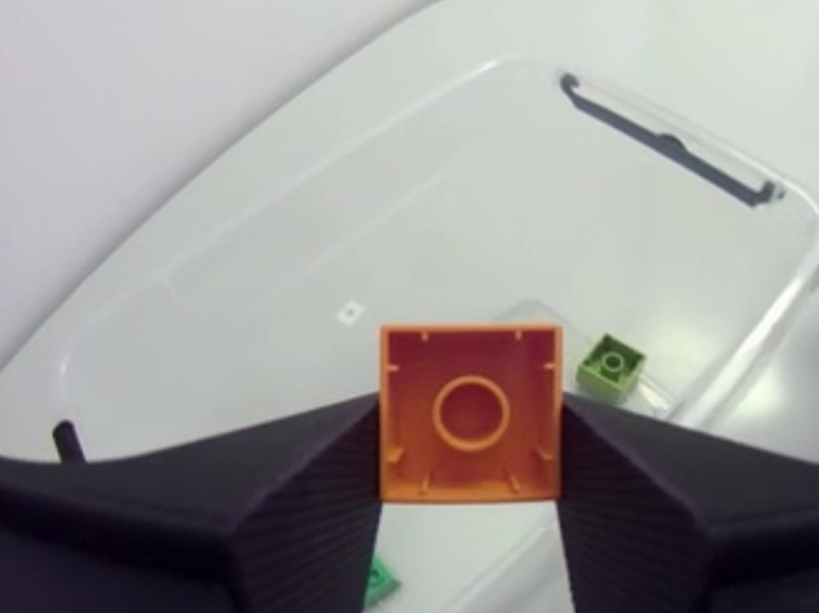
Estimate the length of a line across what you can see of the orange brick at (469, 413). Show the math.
Physical size: about 3.2 cm
Edges: (469, 322), (469, 501)
Size in the image = 501 - 322 = 179 px
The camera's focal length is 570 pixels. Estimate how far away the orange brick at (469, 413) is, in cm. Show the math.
Depth = focal length * physical size / size in the image = 570 * 3.2 / 179 = 10.2 cm
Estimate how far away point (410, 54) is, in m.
0.631
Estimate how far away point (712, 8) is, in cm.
64.8
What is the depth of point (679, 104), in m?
0.521
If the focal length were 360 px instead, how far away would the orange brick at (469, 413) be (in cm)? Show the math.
Depth = focal length * physical size / size in the image = 360 * 3.2 / 179 = 6.4 cm
